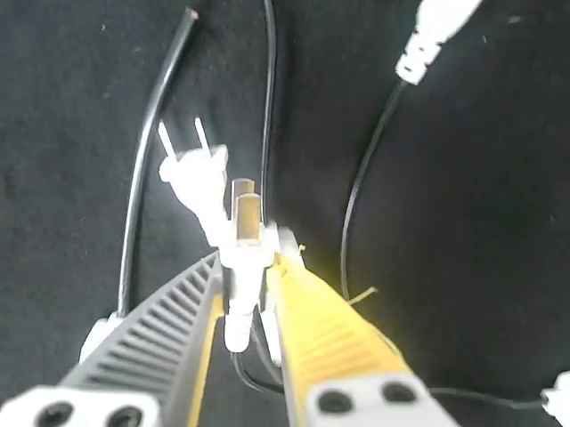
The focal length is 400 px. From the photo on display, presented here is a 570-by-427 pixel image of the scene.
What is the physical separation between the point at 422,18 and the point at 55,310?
187 millimetres

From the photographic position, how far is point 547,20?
0.446 ft

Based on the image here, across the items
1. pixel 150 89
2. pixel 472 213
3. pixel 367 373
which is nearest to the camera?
pixel 367 373

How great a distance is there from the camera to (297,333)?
97 mm

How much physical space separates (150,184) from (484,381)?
18.6 centimetres

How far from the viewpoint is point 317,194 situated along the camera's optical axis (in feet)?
0.525

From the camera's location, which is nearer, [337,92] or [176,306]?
[176,306]

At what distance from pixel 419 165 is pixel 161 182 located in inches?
3.91

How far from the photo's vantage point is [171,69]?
137 millimetres

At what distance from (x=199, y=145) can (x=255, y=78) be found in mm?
32

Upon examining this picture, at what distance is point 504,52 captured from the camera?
0.140m

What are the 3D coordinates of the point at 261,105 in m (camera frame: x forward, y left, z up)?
(0.145, 0.005, 0.037)

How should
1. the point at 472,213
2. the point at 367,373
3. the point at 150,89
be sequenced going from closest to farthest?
the point at 367,373, the point at 150,89, the point at 472,213

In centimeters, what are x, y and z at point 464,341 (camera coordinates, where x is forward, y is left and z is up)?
(19.2, -8.9, -6.3)

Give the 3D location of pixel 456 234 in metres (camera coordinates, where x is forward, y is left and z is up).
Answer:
(0.169, -0.075, -0.011)

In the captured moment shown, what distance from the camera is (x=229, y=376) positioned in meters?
0.198

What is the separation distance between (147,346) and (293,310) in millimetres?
37

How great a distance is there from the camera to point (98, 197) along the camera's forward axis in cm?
15.8

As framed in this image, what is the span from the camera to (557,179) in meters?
0.159

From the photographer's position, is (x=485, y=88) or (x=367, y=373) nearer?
(x=367, y=373)

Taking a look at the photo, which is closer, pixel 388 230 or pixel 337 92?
pixel 337 92

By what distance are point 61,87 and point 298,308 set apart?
0.110m

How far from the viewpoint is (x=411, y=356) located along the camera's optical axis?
0.640 ft
